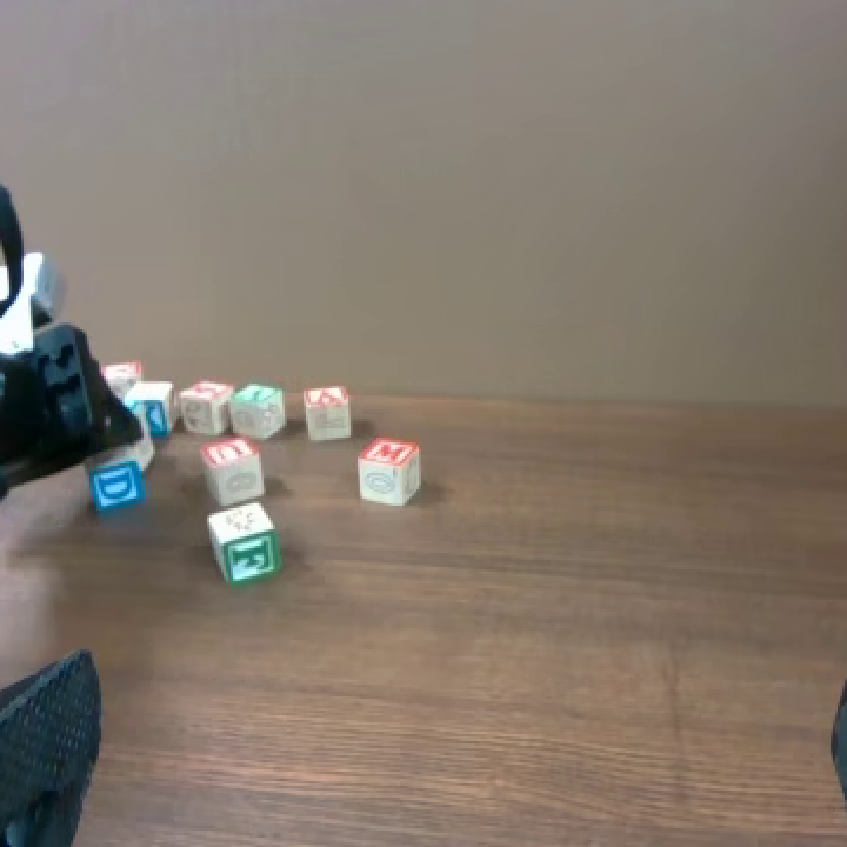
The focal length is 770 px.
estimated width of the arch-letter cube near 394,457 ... 3.9 centimetres
